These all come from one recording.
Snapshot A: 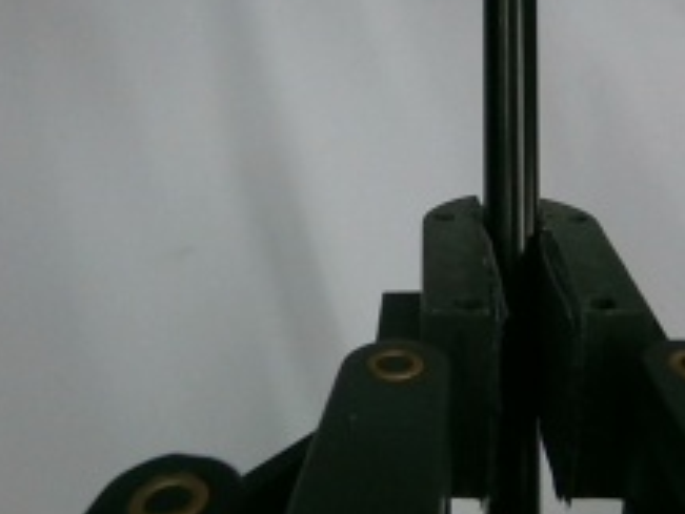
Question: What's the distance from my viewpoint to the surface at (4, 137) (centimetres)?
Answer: 17.6 centimeters

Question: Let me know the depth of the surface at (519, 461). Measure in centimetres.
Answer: 8.2 centimeters

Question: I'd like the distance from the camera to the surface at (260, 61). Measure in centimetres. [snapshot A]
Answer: 19.4 centimeters

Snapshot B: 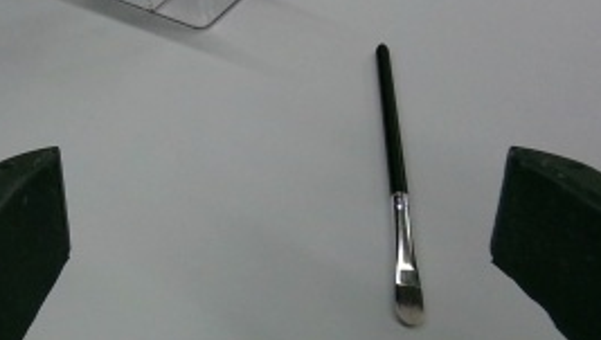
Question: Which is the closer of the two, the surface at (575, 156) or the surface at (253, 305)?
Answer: The surface at (253, 305)

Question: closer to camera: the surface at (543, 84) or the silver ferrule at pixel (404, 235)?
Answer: The silver ferrule at pixel (404, 235)

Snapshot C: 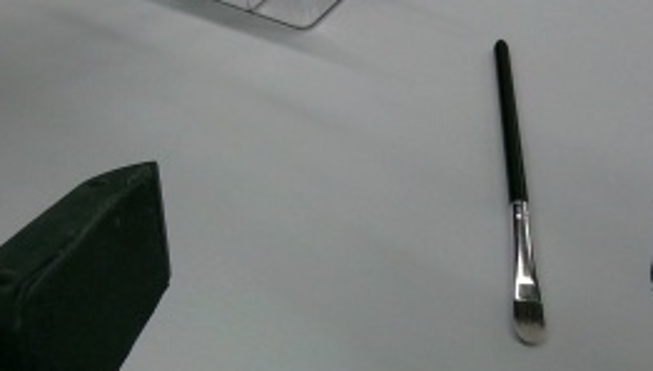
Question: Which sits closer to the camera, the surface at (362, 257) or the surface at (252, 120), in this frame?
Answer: The surface at (362, 257)

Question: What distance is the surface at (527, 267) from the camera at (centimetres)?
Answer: 19.3 centimeters

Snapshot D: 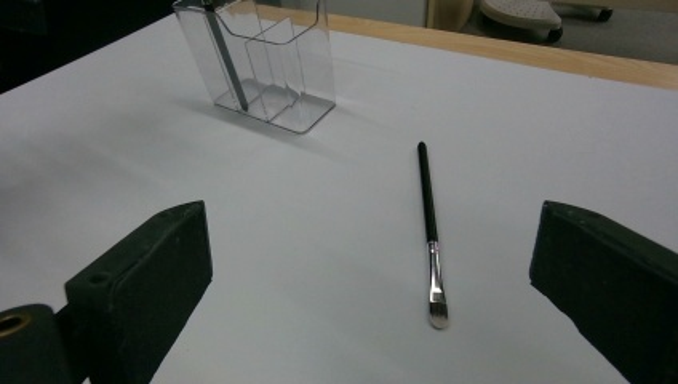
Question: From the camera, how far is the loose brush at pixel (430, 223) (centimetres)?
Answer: 23.3 centimeters

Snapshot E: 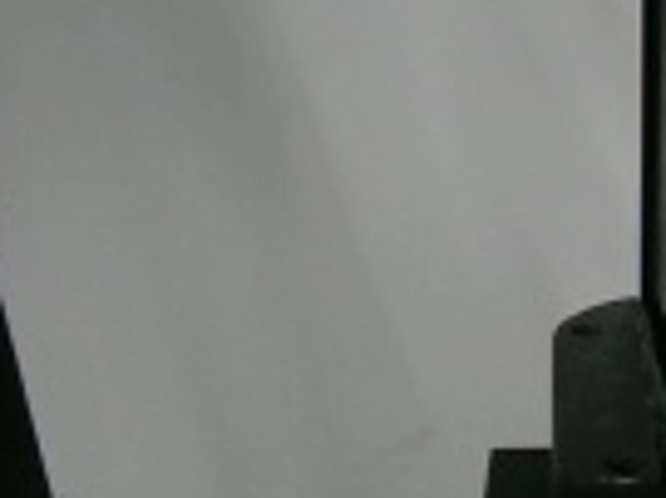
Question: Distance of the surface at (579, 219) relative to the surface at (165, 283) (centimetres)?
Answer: 8.4 centimeters

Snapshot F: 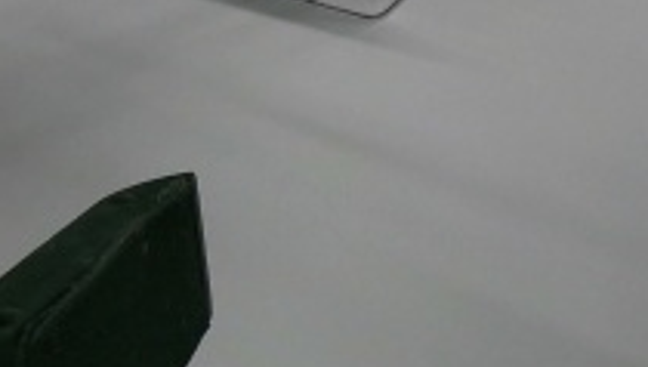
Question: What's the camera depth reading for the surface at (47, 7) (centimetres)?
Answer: 40.4 centimeters

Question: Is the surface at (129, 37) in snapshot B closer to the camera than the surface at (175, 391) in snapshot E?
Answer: No

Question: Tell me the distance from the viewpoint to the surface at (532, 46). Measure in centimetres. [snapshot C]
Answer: 26.7 centimeters

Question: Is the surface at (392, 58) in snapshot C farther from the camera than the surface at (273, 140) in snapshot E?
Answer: Yes

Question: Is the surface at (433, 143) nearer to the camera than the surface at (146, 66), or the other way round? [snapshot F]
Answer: The surface at (433, 143)

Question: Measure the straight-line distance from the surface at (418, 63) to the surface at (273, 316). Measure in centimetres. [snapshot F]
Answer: 12.7 centimeters

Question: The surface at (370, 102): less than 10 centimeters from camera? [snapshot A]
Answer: No

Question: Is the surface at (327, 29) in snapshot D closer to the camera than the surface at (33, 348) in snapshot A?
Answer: No

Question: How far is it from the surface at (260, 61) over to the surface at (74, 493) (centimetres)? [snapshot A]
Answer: 11.5 centimeters

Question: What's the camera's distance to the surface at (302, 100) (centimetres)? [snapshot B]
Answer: 25.6 centimeters

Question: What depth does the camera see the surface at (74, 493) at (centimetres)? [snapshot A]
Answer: 15.6 centimeters

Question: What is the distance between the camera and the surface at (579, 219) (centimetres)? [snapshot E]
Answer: 20.3 centimeters

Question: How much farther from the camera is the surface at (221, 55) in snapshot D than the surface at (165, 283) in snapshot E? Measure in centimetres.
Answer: 7.6 centimeters

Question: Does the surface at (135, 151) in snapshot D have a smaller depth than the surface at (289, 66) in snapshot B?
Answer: No

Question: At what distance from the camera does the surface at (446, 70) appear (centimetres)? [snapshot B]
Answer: 27.0 centimeters

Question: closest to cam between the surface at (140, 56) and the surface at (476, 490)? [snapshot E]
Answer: The surface at (476, 490)

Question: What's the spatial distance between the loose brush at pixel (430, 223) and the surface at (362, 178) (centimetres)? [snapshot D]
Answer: 6.7 centimeters

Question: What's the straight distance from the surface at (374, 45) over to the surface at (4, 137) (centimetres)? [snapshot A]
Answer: 9.9 centimeters

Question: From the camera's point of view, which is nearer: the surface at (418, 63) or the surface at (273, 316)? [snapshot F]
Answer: The surface at (273, 316)

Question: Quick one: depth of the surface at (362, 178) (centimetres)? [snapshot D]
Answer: 27.4 centimeters

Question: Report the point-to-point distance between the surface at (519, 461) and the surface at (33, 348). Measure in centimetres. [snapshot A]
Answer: 11.9 centimeters

